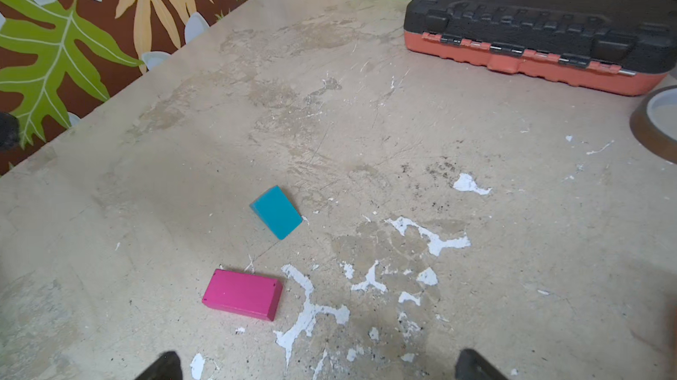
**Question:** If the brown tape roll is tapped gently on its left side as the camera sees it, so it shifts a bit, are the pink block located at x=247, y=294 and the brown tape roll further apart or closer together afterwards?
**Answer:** further apart

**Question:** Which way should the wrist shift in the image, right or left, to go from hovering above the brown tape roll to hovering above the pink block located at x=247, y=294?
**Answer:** left

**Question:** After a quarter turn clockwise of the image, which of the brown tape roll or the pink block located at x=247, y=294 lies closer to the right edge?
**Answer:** the brown tape roll

